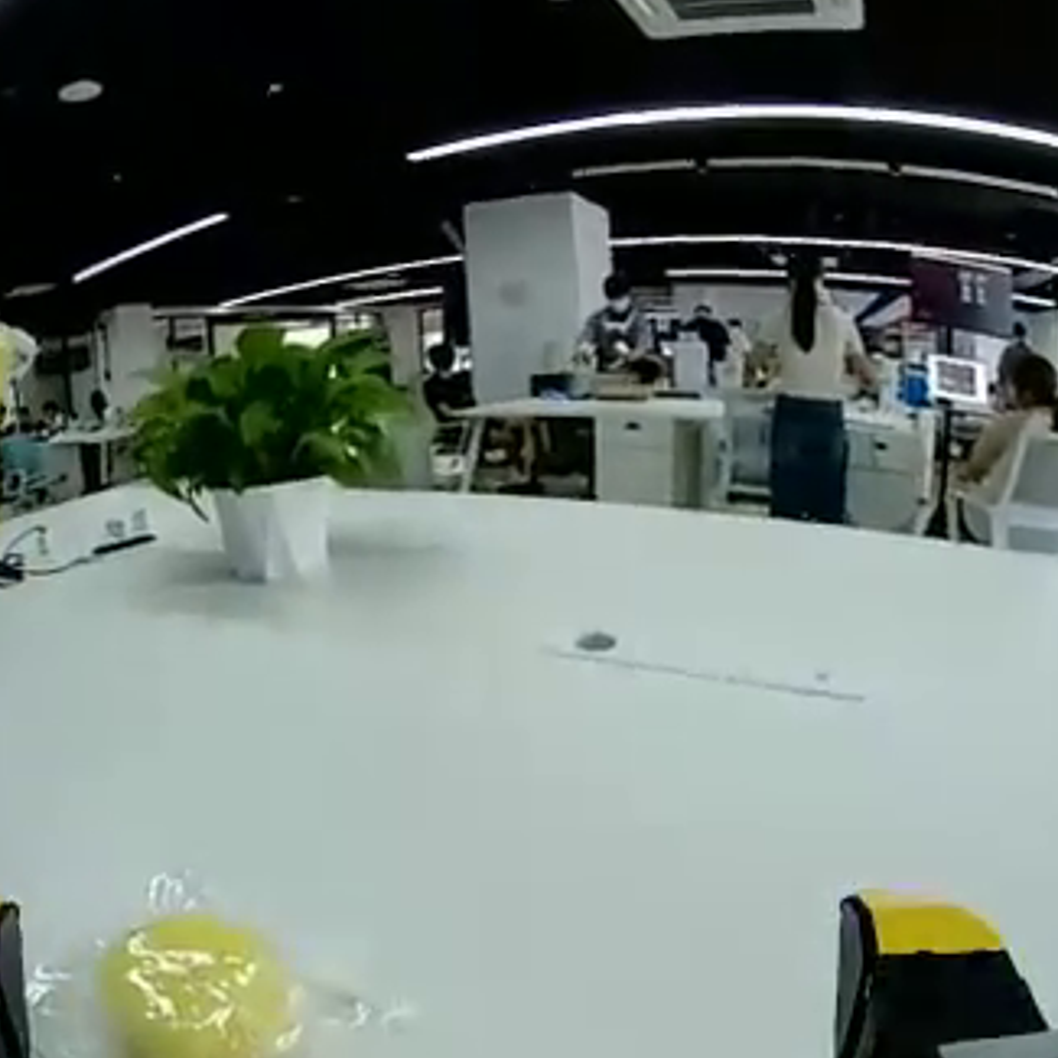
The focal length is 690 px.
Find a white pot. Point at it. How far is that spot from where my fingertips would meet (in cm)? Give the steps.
Where the fingertips would meet: pixel (488, 888), depth ≈ 12.8 cm
White pot: pixel (271, 525), depth ≈ 83.2 cm
Forward = object depth − fingertip depth = 83.2 − 12.8 = 70.4 cm
Right of the fingertips ≈ -20.9 cm
Down from the fingertips ≈ -15.8 cm
Straight-line distance = √(forward² + right² + down²) = √(70.4² + (-20.9)² + (-15.8)²) = 75.1 cm
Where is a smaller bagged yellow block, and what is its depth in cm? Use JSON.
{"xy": [200, 997], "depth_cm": 22.9}
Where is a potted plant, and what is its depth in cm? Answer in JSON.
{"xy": [249, 428], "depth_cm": 71.3}
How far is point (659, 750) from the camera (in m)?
0.448
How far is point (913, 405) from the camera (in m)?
4.024
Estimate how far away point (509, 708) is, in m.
0.524
